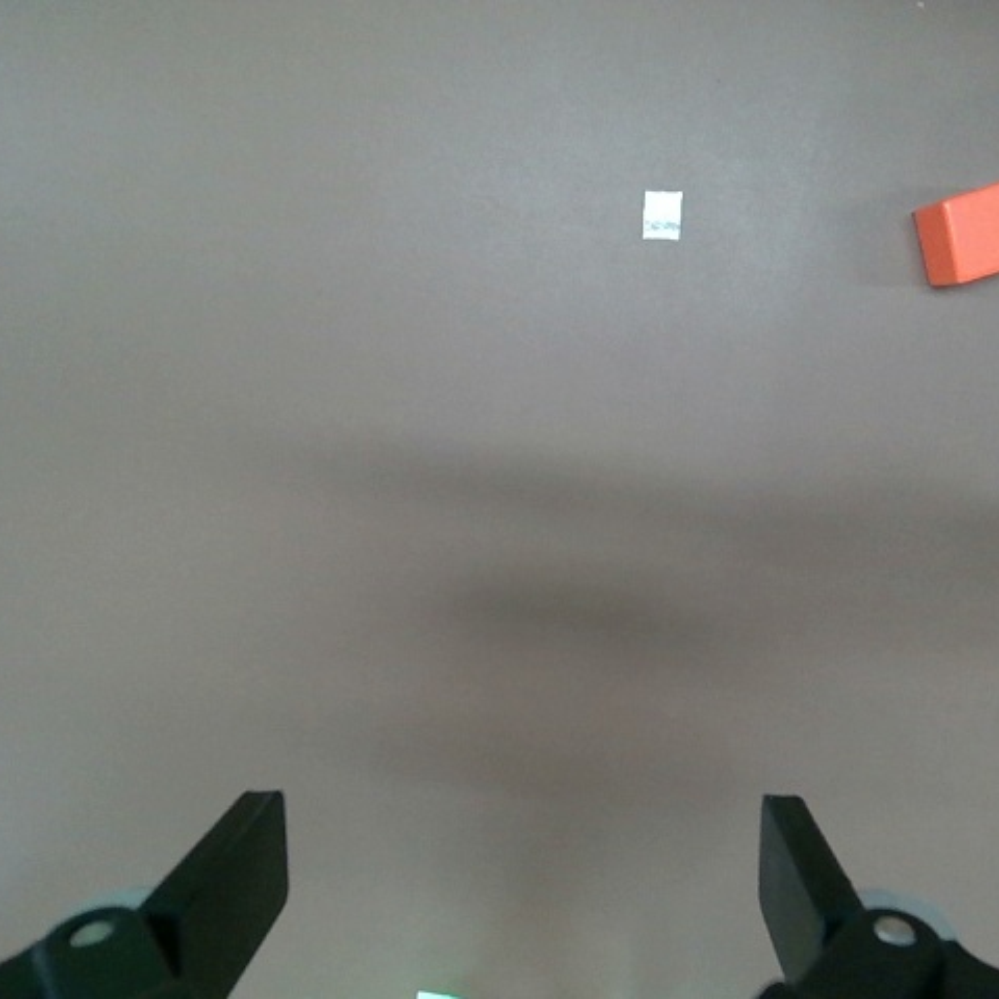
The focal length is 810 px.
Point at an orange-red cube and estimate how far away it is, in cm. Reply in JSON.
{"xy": [979, 234], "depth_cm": 47.3}
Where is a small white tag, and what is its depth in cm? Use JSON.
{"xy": [660, 202], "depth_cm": 52.3}
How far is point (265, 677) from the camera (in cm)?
61.5
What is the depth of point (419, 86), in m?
0.514
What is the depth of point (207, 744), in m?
0.630
